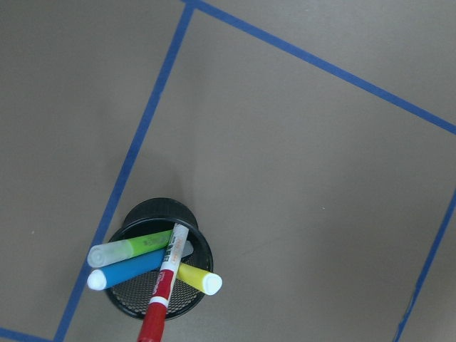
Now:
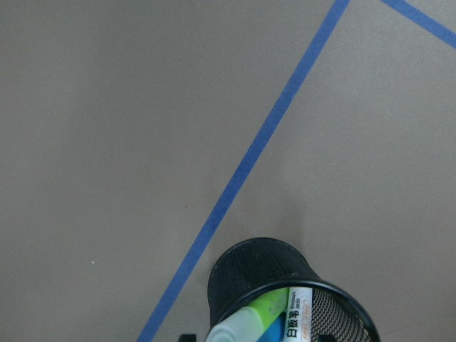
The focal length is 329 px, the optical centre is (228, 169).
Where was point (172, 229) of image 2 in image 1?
[88, 200]
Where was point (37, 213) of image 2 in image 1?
out of view
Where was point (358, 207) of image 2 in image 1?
[221, 167]
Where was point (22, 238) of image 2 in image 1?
out of view
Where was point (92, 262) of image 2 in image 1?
[32, 231]
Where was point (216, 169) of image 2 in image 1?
[114, 153]
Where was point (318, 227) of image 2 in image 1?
[194, 185]
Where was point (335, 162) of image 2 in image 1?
[200, 137]
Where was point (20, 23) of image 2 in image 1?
out of view
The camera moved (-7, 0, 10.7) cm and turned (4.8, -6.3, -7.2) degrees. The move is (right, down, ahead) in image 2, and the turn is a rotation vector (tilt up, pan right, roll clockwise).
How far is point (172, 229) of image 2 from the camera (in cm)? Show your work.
Match in image 1: (88, 200)
Lens distortion: small
Corrected for the turn = (88, 200) rotated by (-4.8, 6.3, 7.2) degrees = (124, 211)
Shift in x = 124 - 172 = -48 px
Pixels from centre = 124 - 228 = -104 px
Depth = (focal length × move right - pixels from centre × move ahead) / shift = (329 × (-7) - (-104) × 10.7) / (-48) = (-2303 - (-1112.8)) / (-48) = -1190.2 / (-48) = 24.8 cm
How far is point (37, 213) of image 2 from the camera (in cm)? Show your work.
Match in image 1: out of view, so can't triangulate
Depth ≈ 23.9 cm
